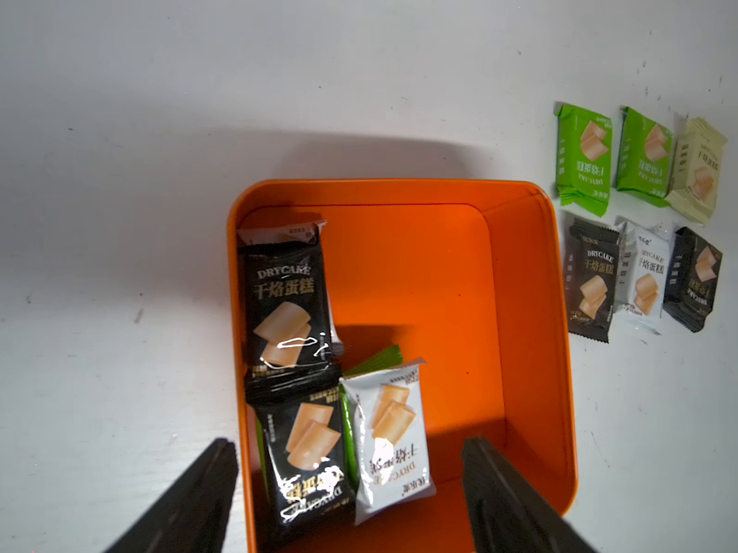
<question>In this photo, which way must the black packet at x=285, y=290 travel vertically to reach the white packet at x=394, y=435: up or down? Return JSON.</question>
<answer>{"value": "down"}</answer>
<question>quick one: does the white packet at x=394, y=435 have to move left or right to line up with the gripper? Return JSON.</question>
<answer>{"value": "left"}</answer>
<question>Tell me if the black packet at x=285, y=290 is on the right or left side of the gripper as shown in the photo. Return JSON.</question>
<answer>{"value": "left"}</answer>
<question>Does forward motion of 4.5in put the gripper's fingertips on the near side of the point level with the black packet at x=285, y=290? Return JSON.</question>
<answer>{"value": false}</answer>
